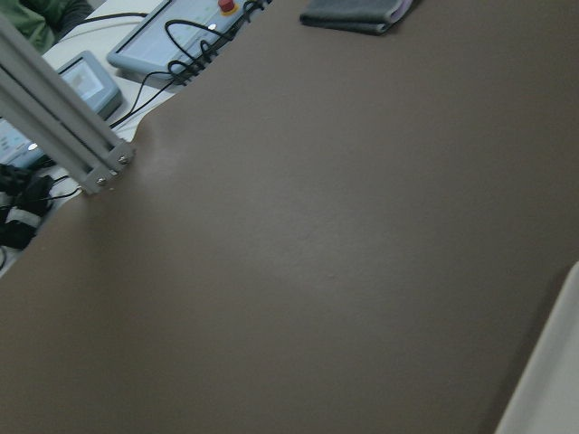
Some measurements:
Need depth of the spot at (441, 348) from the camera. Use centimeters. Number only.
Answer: 25.9
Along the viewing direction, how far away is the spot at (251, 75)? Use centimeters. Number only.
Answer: 48.5
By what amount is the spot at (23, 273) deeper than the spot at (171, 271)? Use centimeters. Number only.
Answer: 6.6
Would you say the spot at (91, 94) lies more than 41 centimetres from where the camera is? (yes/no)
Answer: Yes
